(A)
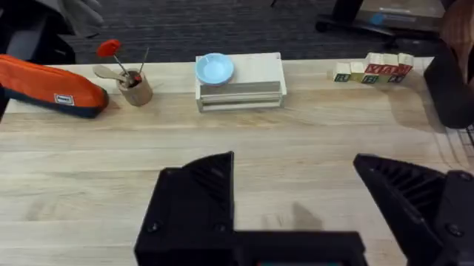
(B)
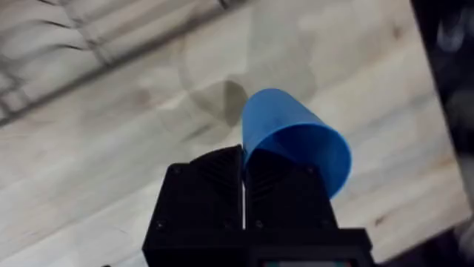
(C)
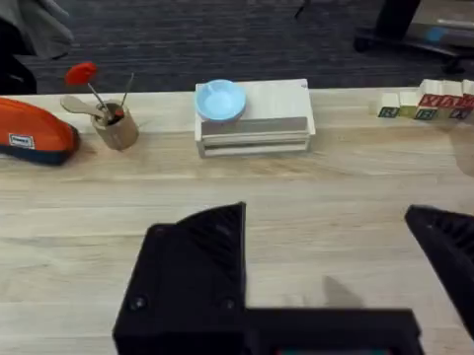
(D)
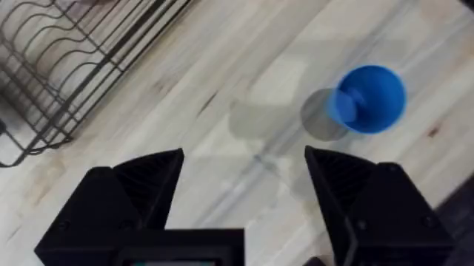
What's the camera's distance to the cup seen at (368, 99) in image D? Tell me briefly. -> Looks like 36.3 centimetres.
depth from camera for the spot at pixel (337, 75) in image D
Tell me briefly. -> That's 39.2 centimetres.
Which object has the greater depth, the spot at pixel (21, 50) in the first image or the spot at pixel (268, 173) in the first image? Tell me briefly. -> Looks like the spot at pixel (21, 50) in the first image.
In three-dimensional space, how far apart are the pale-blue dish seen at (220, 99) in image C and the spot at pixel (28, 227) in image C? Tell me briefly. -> It comes to 35.1 centimetres.
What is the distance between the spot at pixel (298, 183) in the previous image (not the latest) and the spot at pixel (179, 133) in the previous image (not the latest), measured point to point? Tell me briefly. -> Approximately 22.2 centimetres.
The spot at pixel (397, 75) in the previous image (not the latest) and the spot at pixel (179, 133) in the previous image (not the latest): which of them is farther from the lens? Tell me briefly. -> The more distant is the spot at pixel (397, 75) in the previous image (not the latest).
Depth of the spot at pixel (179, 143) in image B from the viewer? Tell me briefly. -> Around 38.2 centimetres.
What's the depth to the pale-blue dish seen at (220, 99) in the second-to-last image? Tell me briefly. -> 56.8 centimetres, roughly.
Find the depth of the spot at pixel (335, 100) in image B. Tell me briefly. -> The depth is 38.9 centimetres.
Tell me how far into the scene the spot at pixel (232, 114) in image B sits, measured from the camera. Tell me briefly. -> The spot at pixel (232, 114) in image B sits about 37.9 centimetres away.
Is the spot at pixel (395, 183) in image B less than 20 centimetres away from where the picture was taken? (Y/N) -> N
